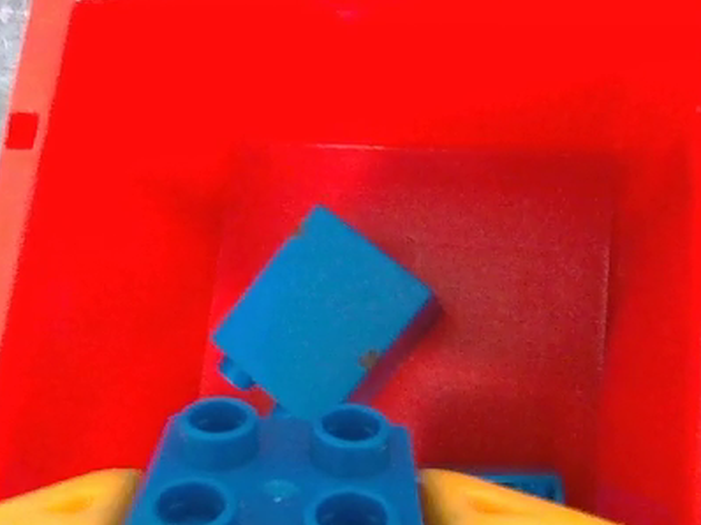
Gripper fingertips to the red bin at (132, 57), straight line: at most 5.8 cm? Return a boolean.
false
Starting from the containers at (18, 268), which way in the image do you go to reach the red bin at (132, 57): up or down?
up
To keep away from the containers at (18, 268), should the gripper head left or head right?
right
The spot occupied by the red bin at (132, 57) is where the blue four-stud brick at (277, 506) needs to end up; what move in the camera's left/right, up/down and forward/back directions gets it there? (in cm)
2.8 left, 6.6 up and 5.6 forward
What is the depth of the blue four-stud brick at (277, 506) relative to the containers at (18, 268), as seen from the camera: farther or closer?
closer
